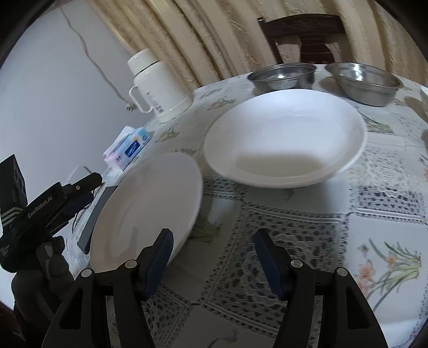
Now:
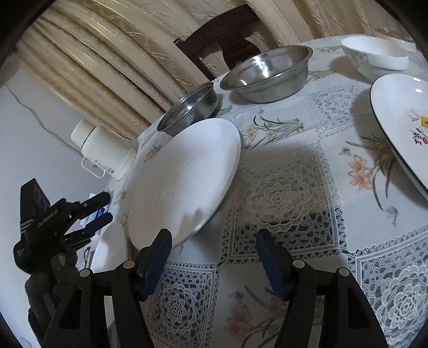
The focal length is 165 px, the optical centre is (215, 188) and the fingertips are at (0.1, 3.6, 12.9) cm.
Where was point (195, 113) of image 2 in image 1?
[296, 82]
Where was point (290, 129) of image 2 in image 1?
[384, 130]
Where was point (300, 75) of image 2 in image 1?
[390, 96]
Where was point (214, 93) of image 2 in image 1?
[314, 75]
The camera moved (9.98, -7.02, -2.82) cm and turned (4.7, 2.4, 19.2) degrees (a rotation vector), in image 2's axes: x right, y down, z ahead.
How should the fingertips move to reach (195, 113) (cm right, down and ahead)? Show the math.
In image 1: (296, 82)
Lens distortion: too large to triangulate
Estimated depth ~ 24.9 cm
Right of the camera ~ -3.2 cm
Down from the camera ~ -12.2 cm
From the fingertips = (right, down, depth) - fingertips = (-3.2, -12.2, 24.9) - (0.1, 3.6, 12.9) = (-3.3, -15.8, 12.0) cm
Is that point where the fingertips would close? no
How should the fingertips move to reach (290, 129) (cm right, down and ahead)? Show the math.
In image 1: (384, 130)
Lens distortion: too large to triangulate
Estimated depth ~ 16.3 cm
Right of the camera ~ 8.5 cm
Down from the camera ~ -6.6 cm
From the fingertips = (right, down, depth) - fingertips = (8.5, -6.6, 16.3) - (0.1, 3.6, 12.9) = (8.4, -10.2, 3.4) cm
Is that point where the fingertips would close? no
